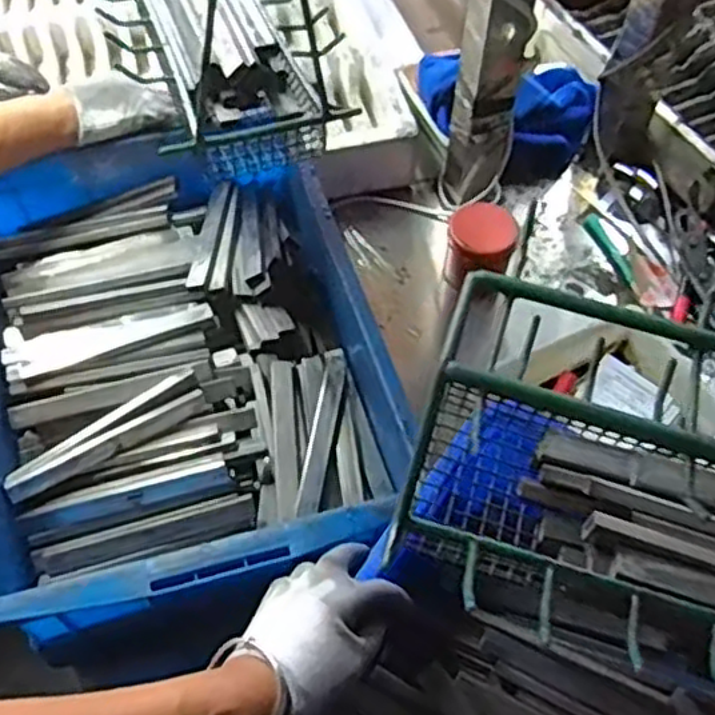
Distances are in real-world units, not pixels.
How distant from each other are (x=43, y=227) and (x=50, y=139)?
104 millimetres

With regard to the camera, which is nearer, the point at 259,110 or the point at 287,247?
the point at 259,110

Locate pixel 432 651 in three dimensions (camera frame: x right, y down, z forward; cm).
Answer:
(5.5, 21.6, 59.1)

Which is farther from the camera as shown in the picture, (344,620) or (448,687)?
(448,687)

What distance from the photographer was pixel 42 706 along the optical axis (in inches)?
16.69

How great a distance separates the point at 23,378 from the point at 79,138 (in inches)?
10.05

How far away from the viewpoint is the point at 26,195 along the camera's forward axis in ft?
2.80

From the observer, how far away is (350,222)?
3.294 ft

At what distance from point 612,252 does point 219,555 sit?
0.62 metres

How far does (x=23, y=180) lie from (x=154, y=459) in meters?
0.34

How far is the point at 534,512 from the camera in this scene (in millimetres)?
482

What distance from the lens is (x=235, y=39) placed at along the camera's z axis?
67.8cm

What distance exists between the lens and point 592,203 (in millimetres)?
1041

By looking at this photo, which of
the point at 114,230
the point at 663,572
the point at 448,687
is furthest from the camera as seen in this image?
the point at 114,230

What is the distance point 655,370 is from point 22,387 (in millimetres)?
633

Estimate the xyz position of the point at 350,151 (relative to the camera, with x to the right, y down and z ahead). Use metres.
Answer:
(-0.009, -0.245, 0.962)

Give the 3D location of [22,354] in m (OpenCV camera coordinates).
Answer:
(-0.313, -0.003, 0.756)

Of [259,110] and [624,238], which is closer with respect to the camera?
[259,110]

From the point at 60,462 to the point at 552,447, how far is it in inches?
16.93

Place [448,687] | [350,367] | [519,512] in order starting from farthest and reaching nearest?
1. [350,367]
2. [448,687]
3. [519,512]

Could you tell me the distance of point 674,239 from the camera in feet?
3.11

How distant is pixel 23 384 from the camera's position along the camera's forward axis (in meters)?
0.74

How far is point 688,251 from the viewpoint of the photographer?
0.93 m
